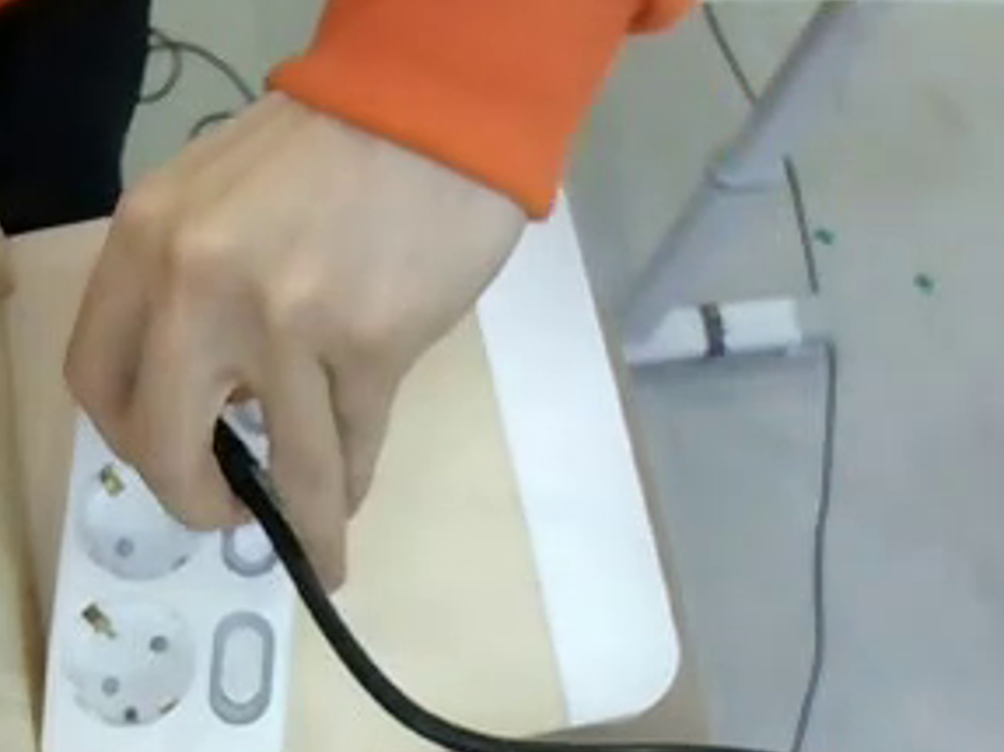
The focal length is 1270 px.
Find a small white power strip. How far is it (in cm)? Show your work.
Pixel: (173, 620)
Endpoints: (54, 608), (291, 629)
Size in the image = sqrt((291 - 54)^2 + (629 - 608)^2) = 238 px
True size: about 6.9 cm
Depth = focal length * true size / size in the image = 1270 * 6.9 / 238 = 36.8 cm
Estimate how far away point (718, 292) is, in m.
1.472
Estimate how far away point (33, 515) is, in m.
0.398
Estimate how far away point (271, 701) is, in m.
0.358
